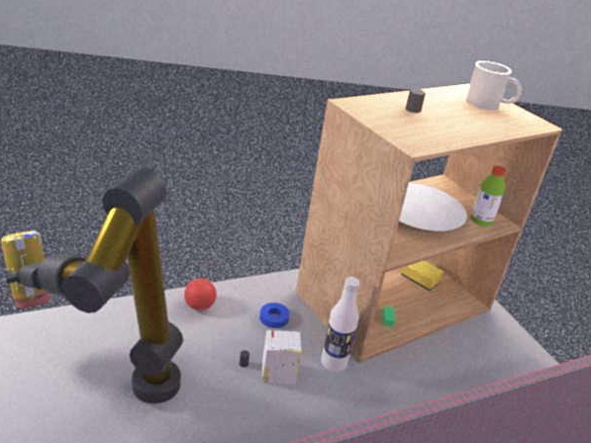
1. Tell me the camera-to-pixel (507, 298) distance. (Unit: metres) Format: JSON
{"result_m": 2.66}
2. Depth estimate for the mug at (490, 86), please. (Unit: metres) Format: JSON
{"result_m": 1.32}
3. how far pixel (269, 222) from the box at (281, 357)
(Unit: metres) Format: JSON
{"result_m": 1.70}
